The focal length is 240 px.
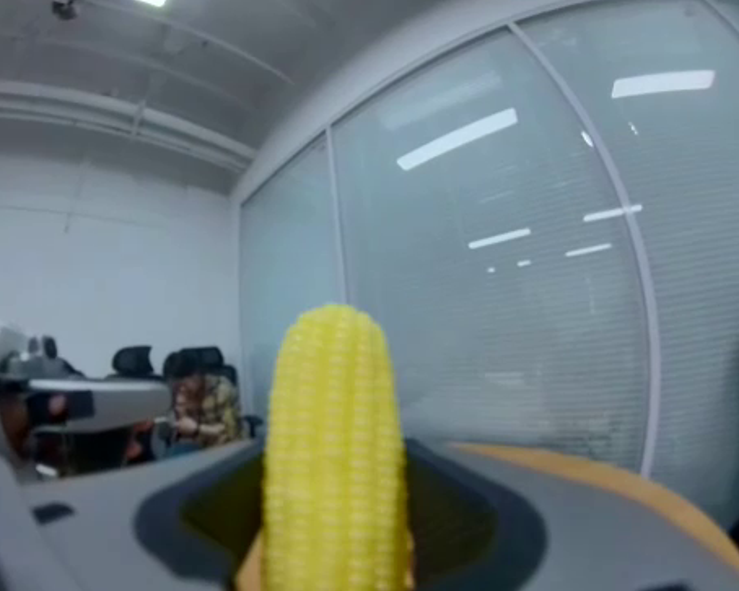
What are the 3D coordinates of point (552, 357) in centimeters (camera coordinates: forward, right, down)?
(64.1, 54.9, 16.8)

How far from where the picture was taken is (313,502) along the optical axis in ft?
0.184

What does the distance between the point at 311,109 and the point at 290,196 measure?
63.2 centimetres

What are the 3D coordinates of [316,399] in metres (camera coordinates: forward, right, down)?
(0.074, -0.017, 0.034)

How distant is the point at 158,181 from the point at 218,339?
1.461m

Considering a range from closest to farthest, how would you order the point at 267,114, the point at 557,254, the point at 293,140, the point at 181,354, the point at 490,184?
the point at 557,254 < the point at 490,184 < the point at 181,354 < the point at 293,140 < the point at 267,114

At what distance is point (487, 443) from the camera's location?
70.2cm

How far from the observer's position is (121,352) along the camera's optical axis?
39.23 inches

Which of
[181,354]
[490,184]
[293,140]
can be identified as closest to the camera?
[490,184]

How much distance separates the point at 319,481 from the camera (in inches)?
2.33

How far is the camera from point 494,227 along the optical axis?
2.573 ft

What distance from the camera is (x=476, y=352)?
77.9 cm

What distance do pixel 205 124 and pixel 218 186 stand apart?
64.0cm

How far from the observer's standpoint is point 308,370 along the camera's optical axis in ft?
0.263

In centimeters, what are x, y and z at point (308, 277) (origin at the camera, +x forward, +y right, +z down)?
(130.4, -32.9, -10.1)

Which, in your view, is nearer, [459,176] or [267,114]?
[459,176]

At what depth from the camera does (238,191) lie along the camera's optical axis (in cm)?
195.2

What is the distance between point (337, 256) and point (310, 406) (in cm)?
113.7

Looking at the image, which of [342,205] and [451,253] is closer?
[451,253]

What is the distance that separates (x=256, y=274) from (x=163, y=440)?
123.1 centimetres

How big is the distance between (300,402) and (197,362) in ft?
4.455

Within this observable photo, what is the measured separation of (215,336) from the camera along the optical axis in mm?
1673

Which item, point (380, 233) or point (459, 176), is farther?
point (380, 233)
